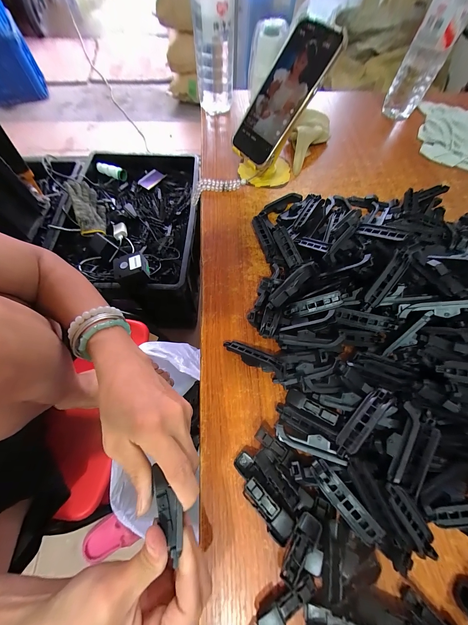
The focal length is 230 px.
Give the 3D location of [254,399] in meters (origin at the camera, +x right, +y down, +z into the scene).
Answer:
(0.022, 0.095, 0.251)

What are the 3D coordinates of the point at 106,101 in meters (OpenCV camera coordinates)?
(-0.917, -1.523, 1.667)

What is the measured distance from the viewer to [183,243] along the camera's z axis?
28.91 inches

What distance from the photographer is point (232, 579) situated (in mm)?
190

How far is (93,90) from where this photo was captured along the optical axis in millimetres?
1752

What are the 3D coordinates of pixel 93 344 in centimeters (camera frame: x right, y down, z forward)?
(-13.7, 3.1, 22.5)

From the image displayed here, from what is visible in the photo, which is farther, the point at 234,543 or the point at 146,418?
the point at 234,543

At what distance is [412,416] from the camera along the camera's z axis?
21.1 cm

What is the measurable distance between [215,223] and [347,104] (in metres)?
0.460

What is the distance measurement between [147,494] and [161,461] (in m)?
0.031

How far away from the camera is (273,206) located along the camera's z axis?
356mm

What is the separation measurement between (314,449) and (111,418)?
17.9 cm

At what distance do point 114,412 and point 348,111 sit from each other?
2.282 ft

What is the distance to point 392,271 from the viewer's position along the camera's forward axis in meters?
0.249

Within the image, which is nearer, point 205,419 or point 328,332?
point 205,419

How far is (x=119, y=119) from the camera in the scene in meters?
1.571

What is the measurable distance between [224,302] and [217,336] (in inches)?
1.77

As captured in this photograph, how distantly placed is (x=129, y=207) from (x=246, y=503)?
898mm

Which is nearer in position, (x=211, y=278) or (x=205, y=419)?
(x=205, y=419)

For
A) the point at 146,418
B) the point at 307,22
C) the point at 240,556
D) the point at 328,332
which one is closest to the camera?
the point at 146,418

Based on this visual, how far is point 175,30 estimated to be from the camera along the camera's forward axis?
1399 millimetres

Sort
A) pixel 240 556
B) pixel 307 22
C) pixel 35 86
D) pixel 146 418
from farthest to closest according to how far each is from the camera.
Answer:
pixel 35 86 > pixel 307 22 > pixel 240 556 > pixel 146 418

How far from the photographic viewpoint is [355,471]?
0.198 m
